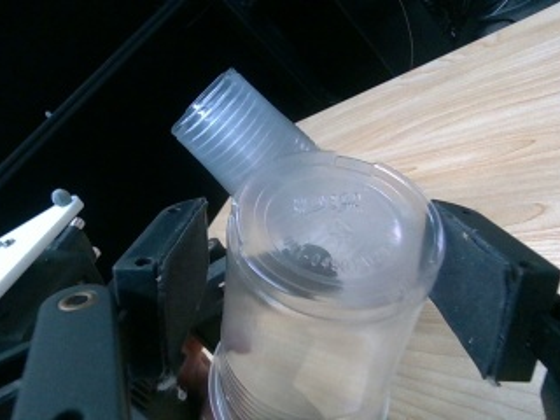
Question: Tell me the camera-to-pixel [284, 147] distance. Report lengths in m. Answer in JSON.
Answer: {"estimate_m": 0.202}

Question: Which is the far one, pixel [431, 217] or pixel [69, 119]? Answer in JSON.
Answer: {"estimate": "pixel [69, 119]"}

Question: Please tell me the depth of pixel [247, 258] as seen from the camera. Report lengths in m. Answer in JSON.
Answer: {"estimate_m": 0.100}

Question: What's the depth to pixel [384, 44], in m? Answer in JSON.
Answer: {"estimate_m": 1.495}

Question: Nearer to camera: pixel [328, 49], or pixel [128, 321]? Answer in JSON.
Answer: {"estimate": "pixel [128, 321]"}

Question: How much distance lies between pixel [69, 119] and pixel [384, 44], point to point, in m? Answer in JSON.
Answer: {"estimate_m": 1.164}

